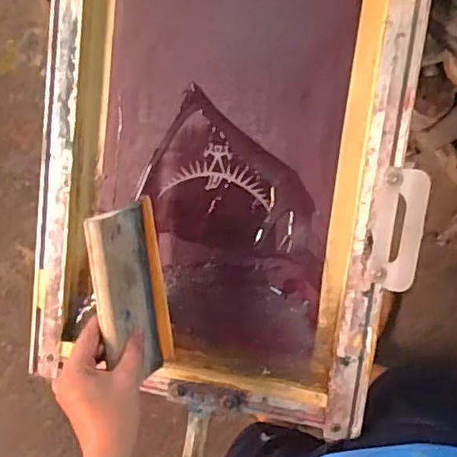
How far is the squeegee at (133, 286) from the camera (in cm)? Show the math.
Edges: (117, 209), (145, 377)
Physical span ~ 17.6 cm
Span in the image = sqrt((145 - 117)**2 + (377 - 209)**2) = 170 px
Focal length ~ 590 px
Distance from the camera = focal length * physical span / span in the image = 590 * 17.6 / 170 = 61.1 cm
